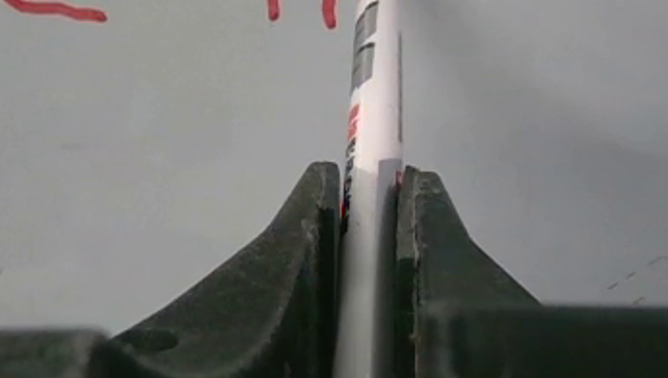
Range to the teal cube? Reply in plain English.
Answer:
I can't see the teal cube here.
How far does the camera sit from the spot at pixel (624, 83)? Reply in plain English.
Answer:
As far as I can tell, the spot at pixel (624, 83) is 230 millimetres from the camera.
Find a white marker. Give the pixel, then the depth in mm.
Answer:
(363, 186), 137 millimetres
